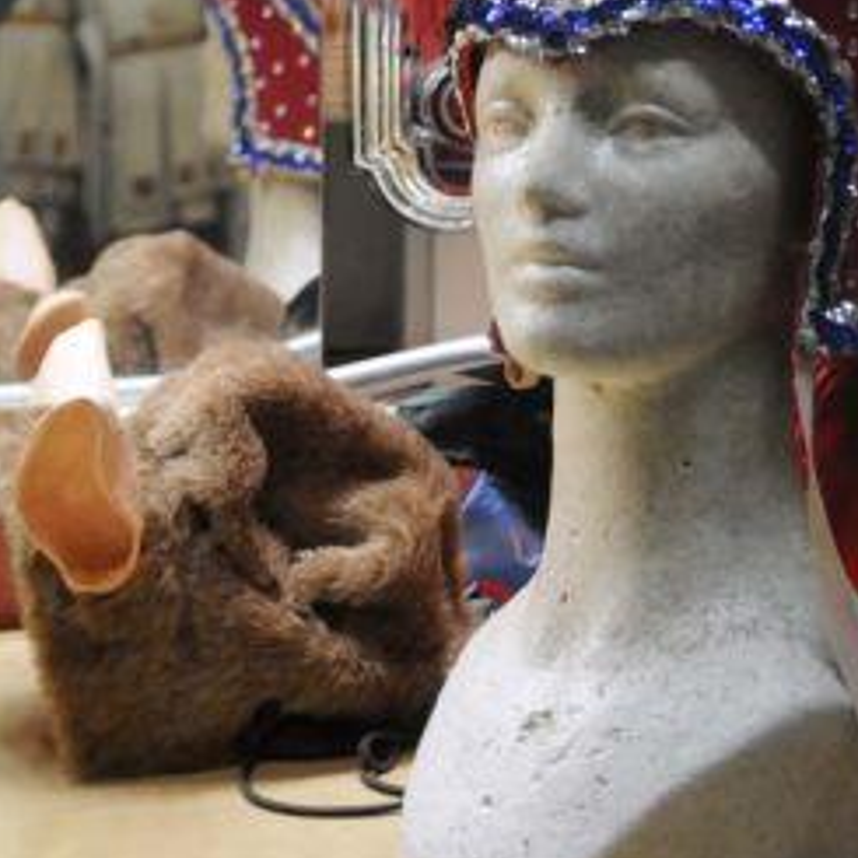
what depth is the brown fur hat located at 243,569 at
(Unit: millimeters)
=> 1989 millimeters from the camera.
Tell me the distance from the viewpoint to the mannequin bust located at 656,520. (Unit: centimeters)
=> Somewhere near 182.8 centimeters.
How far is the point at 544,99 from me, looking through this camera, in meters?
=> It's 1.803 meters away.
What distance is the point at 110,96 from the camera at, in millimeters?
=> I'd estimate 2264 millimeters.
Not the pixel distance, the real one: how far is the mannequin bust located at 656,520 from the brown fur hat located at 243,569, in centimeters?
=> About 25.6 centimeters apart.
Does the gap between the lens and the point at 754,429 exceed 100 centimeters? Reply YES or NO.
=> YES
